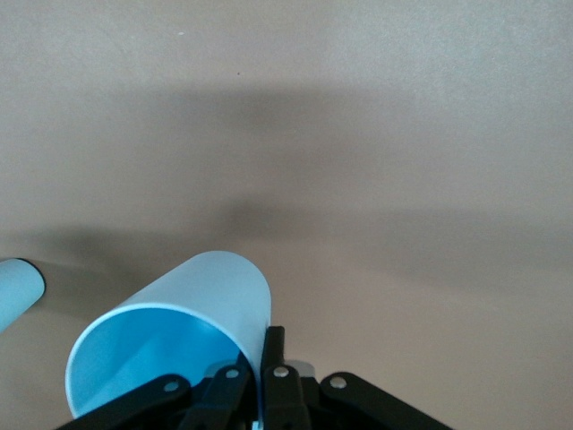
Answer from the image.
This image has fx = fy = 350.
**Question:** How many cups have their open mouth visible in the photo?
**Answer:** One cup has its open mouth visible.

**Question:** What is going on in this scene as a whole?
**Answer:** A black gripper at the bottom of the view is at the rim of a light blue cup lying over a plain greyish-beige surface. Another light blue rounded object pokes in from the left edge, and soft shadows fall across the surface.

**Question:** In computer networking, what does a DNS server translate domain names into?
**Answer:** A DNS server translates domain names into IP addresses.

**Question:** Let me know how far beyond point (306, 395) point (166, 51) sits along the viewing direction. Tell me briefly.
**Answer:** 6.9 inches behind.

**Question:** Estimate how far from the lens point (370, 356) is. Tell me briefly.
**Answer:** 14.0 inches from the camera.

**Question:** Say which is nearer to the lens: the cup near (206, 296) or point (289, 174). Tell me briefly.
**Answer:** Going with the cup near (206, 296).

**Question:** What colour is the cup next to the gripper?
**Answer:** The cup is light blue.

